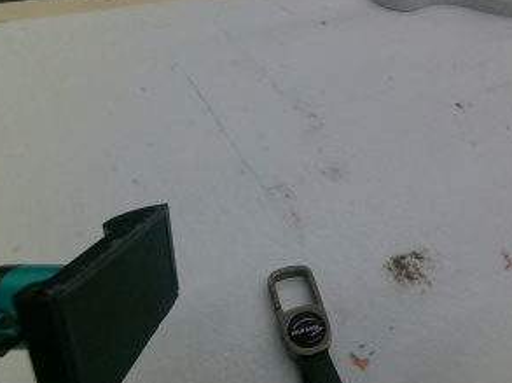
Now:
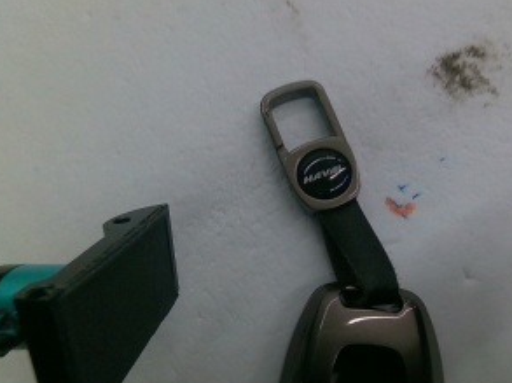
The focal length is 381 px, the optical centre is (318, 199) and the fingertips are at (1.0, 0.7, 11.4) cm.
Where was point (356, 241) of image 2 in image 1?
[325, 381]
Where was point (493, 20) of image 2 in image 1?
[428, 236]
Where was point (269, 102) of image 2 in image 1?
[274, 277]
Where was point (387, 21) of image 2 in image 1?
[357, 231]
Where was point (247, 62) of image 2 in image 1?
[262, 249]
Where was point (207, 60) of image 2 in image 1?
[235, 245]
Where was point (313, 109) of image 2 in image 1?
[303, 284]
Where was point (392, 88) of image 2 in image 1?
[358, 275]
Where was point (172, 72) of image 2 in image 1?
[211, 251]
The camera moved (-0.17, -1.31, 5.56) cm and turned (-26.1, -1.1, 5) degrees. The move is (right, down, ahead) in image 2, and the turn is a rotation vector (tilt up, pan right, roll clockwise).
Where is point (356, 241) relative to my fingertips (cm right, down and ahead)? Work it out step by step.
In image 1: (325, 381)
Lens distortion: small
Corrected for the turn = (325, 381) rotated by (26.1, 1.1, -5) degrees = (339, 194)
Parallax in y = 194 − 241 = -47 px
Pixels from centre = 194 − 199 = -5 px
Depth = (focal length × move down − pixels from centre × move ahead) ÷ parallax = (381 × (-1.31) − (-5) × 5.56) ÷ (-47) = (-499.11 − (-27.8)) ÷ (-47) = -471.31 ÷ (-47) = 10.0 cm
Right of the camera = (x − centre x) × depth ÷ focal length = (356 − 318) × 10.0 ÷ 381 = 1.0 cm
Down from the camera = (y − centre y) × depth ÷ focal length = (241 − 199) × 10.0 ÷ 381 = 1.1 cm
Offset = (right, down, depth) − fingertips = (1.0, 1.1, 10.0) − (1.0, 0.7, 11.4) = (0.0, 0.4, -1.4) cm
Is that point where the fingertips would close? yes
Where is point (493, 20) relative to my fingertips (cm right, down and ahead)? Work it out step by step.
In image 1: (428, 236)
Lens distortion: small
Corrected for the turn = (428, 236) rotated by (26.1, 1.1, -5) degrees = (439, 45)
Parallax in x = 439 − 493 = -54 px
Pixels from centre = 439 − 318 = 121 px
Depth = (focal length × move right − pixels from centre × move ahead) ÷ parallax = (381 × (-0.17) − 121 × 5.56) ÷ (-54) = (-64.77 − 672.76) ÷ (-54) = -737.53 ÷ (-54) = 13.7 cm
Right of the camera = (x − centre x) × depth ÷ focal length = (493 − 318) × 13.7 ÷ 381 = 6.3 cm
Down from the camera = (y − centre y) × depth ÷ focal length = (20 − 199) × 13.7 ÷ 381 = -6.4 cm
Offset = (right, down, depth) − fingertips = (6.3, -6.4, 13.7) − (1.0, 0.7, 11.4) = (5.3, -7.1, 2.3) cm
Is that point where the fingertips would close? no
